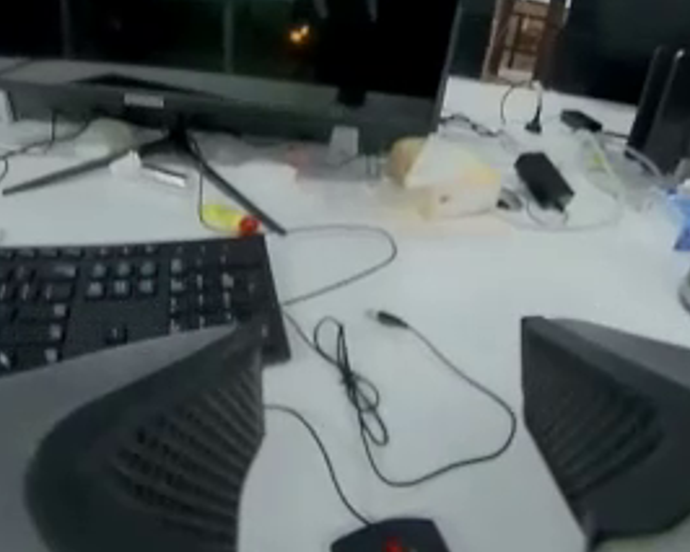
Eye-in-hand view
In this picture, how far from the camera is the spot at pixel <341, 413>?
264 millimeters
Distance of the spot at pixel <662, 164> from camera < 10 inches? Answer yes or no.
no
